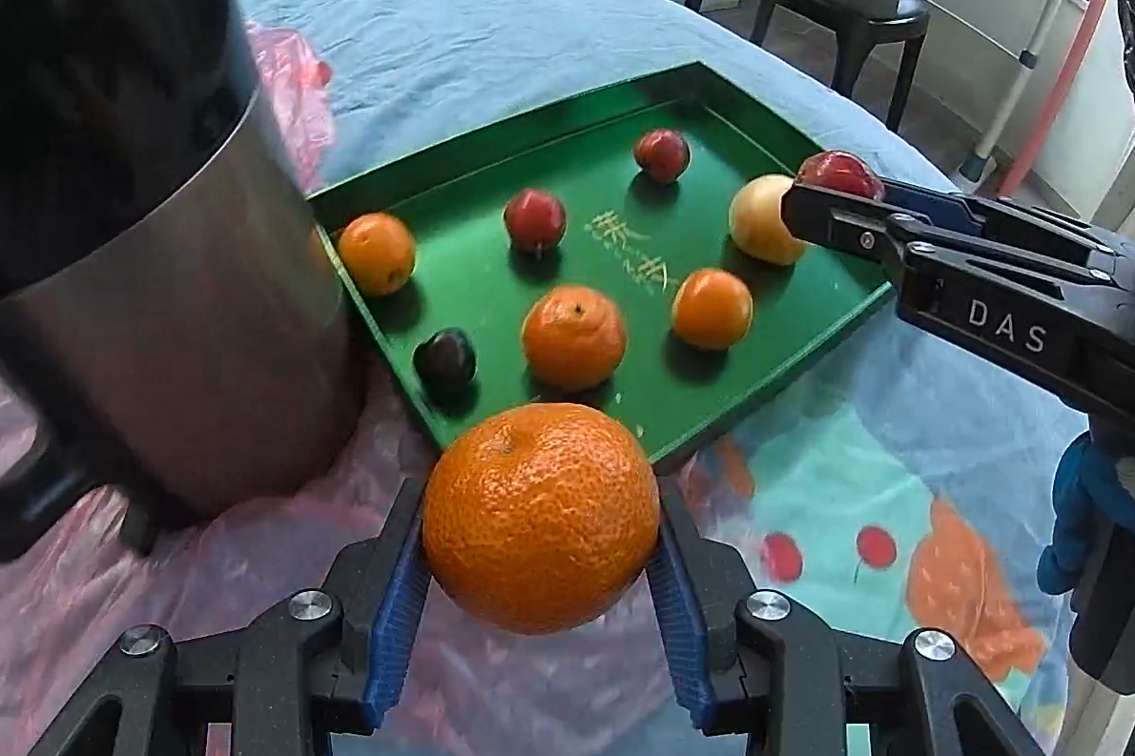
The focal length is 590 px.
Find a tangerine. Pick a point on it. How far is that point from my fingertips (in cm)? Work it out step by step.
Where the fingertips would meet: pixel (533, 496), depth ≈ 13.1 cm
Tangerine: pixel (539, 515), depth ≈ 9.1 cm
Forward = object depth - fingertip depth = 9.1 - 13.1 = -4.0 cm
Right of the fingertips ≈ 0.1 cm
Down from the fingertips ≈ -0.7 cm
Distance = √(forward² + right² + down²) = √((-4.0)² + 0.1² + (-0.7)²) = 4.1 cm
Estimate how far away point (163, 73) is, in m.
0.108
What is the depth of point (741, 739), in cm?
17.5
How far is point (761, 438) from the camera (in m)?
0.254
